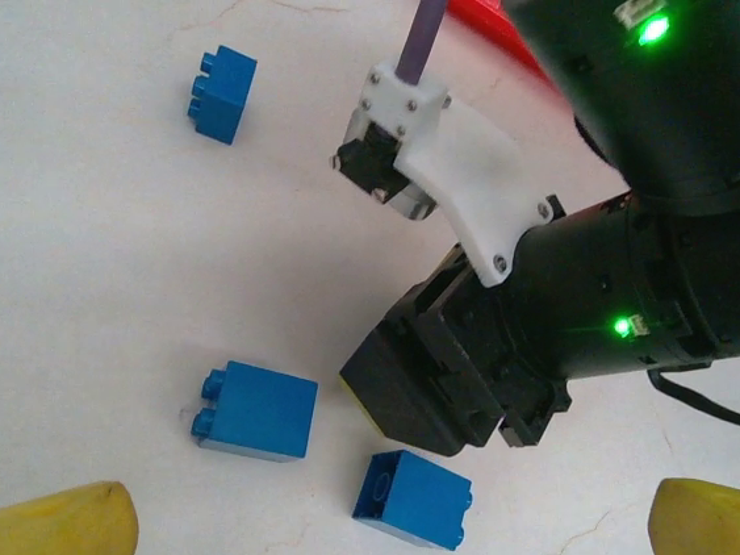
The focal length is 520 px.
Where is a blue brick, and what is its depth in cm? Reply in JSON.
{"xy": [220, 91], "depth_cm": 24.0}
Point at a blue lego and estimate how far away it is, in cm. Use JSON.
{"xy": [413, 500], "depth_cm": 22.1}
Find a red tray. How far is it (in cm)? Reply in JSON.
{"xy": [485, 19], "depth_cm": 36.5}
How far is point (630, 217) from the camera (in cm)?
14.3
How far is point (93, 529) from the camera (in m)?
0.08
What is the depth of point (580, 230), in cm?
15.8
